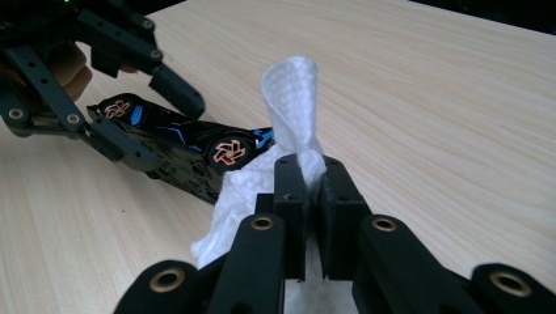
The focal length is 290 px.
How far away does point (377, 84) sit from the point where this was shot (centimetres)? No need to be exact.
I'd estimate 28 cm.
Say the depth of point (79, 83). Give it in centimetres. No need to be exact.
About 20 cm.
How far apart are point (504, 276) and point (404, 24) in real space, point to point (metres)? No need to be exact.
About 0.38 m apart.
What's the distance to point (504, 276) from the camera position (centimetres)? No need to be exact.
I'd estimate 5 cm.
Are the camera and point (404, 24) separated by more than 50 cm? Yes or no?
no
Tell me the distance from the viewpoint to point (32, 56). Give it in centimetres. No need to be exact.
It's roughly 15 cm from the lens.
